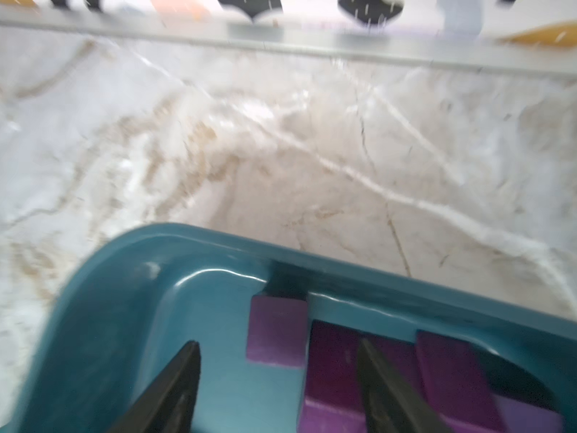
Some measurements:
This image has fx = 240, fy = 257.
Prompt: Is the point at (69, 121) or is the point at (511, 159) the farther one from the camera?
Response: That would be the point at (69, 121).

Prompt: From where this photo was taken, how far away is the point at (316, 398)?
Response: It's 11.6 cm away.

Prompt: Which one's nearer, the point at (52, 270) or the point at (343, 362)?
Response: Pretty sure it's the point at (343, 362).

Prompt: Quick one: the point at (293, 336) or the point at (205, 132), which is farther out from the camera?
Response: Probably the point at (205, 132).

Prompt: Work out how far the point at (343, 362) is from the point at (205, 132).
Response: Approximately 16.9 cm.

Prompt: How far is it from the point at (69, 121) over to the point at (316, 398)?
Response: That's roughly 26.0 cm.

